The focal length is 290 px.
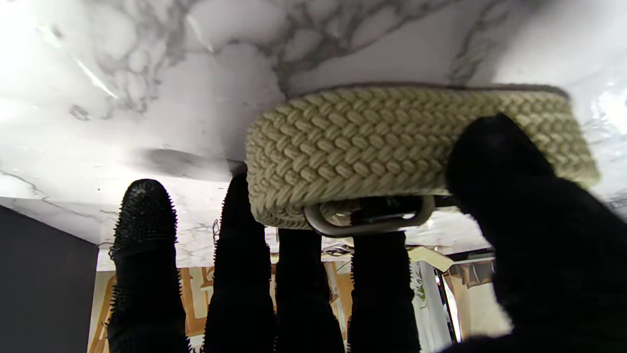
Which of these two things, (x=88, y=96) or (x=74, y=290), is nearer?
(x=88, y=96)

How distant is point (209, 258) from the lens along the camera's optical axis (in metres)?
0.405

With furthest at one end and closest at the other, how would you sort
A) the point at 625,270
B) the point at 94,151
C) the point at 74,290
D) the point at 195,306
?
1. the point at 195,306
2. the point at 74,290
3. the point at 94,151
4. the point at 625,270

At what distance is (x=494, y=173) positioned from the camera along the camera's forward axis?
0.069 m

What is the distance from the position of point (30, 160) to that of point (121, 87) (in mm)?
64

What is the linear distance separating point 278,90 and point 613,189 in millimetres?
374

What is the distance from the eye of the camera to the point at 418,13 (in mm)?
70

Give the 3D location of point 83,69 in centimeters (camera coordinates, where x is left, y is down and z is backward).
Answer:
(5.7, -2.7, -7.0)

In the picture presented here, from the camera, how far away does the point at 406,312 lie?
4.56 inches

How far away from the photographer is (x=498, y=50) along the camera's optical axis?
0.085m

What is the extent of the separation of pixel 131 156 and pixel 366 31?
9.7 cm

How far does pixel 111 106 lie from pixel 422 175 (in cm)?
9.3

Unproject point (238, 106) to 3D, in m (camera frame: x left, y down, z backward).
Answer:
(0.024, -0.022, -0.093)

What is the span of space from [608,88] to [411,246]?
484mm

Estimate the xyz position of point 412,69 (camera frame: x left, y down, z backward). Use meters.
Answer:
(-0.028, -0.031, -0.086)

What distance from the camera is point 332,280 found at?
102.4 cm

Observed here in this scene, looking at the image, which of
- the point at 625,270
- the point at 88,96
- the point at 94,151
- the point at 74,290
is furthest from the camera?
the point at 74,290

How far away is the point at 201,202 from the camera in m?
0.174

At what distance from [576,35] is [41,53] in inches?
5.43

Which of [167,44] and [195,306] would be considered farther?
[195,306]

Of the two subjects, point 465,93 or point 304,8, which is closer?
point 304,8

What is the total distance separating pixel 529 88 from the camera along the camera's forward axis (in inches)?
4.06

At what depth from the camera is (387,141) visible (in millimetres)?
83
